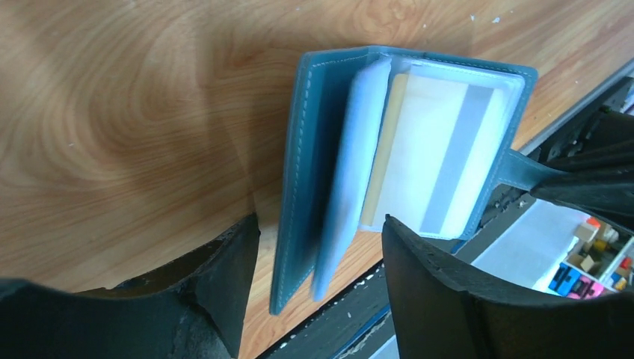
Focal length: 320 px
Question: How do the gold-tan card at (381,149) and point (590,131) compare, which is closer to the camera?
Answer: The gold-tan card at (381,149).

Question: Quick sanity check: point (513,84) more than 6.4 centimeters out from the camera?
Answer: Yes.

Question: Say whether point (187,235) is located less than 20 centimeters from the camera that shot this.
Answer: Yes.

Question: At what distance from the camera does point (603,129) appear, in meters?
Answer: 0.365 meters.

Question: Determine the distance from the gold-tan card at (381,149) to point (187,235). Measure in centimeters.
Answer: 9.9 centimeters.

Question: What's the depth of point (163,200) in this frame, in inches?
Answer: 4.8 inches.

